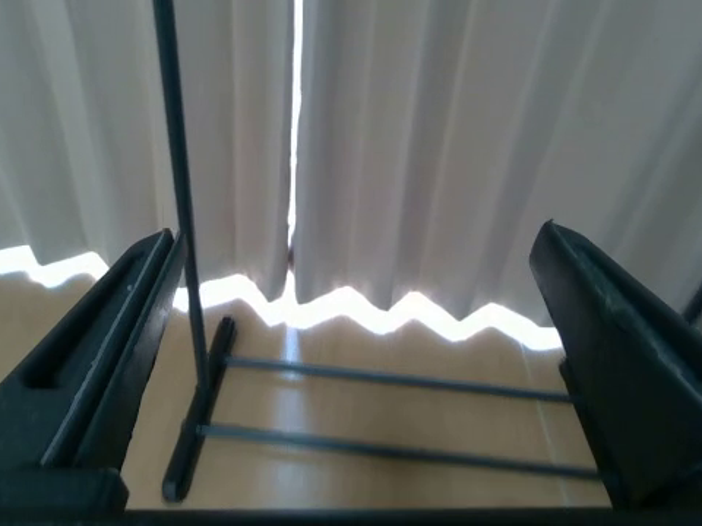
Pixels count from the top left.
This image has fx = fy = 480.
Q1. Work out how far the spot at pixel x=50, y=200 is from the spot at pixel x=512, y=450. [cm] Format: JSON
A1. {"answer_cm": 106.7}

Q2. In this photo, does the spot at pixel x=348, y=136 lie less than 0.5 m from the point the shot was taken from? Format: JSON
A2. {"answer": false}

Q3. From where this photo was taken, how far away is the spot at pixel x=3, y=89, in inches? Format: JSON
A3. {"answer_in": 34.0}

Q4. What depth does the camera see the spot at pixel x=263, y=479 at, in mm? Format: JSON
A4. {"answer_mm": 780}

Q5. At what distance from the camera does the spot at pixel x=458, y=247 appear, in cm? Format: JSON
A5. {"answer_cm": 96.1}

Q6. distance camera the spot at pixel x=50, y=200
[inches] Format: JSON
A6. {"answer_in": 40.1}

